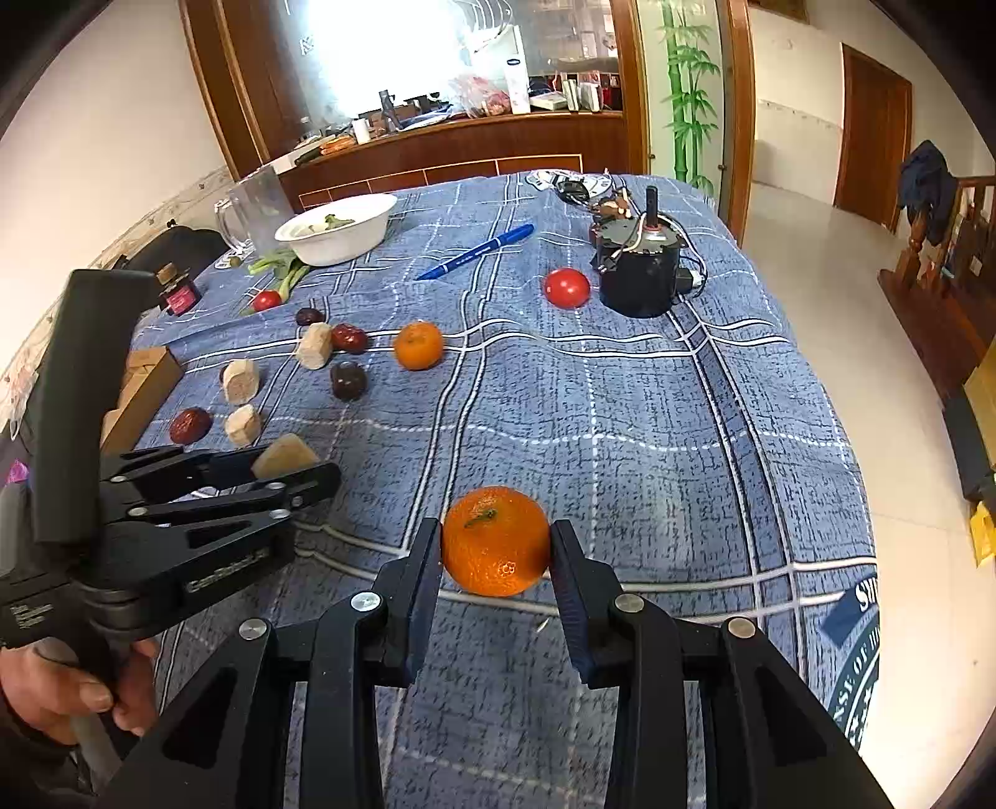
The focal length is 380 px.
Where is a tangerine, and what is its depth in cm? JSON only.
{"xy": [497, 540], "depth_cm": 10.5}
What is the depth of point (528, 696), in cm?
11.4
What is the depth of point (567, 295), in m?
0.249
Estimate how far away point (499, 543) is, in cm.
10.5
